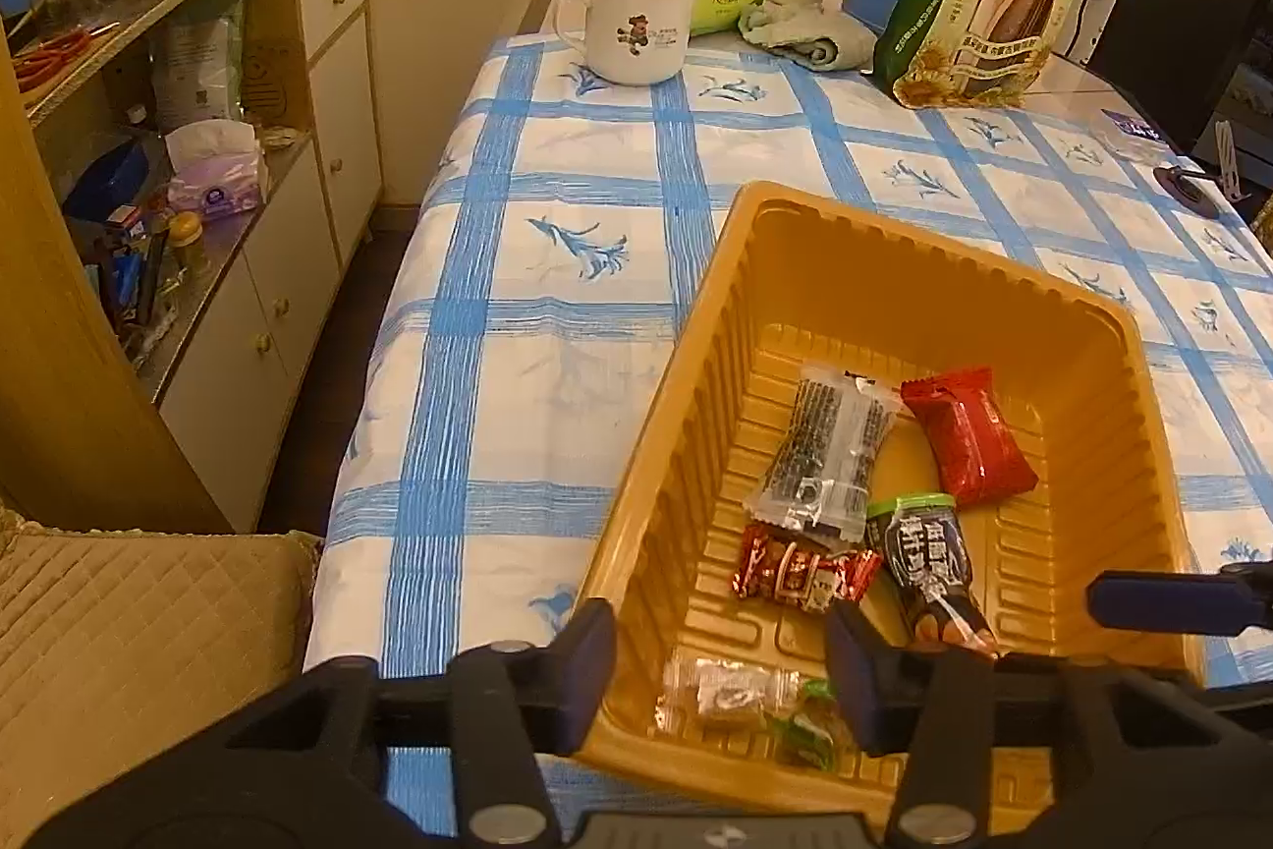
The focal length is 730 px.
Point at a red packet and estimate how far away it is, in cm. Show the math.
Pixel: (968, 434)
Opposite edges: (941, 374), (998, 502)
Apparent span = sqrt((998 - 941)^2 + (502 - 374)^2) = 140 px
True span ≈ 6.5 cm
Distance from the camera = focal length * true span / apparent span = 730 * 6.5 / 140 = 33.9 cm
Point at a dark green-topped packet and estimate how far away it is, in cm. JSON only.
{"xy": [923, 557], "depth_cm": 27.8}
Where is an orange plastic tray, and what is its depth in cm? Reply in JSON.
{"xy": [713, 366], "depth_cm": 27.0}
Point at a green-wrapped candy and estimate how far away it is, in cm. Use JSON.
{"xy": [805, 724], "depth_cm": 22.6}
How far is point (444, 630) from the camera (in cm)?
24.3
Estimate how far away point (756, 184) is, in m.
0.33
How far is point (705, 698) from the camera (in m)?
0.23
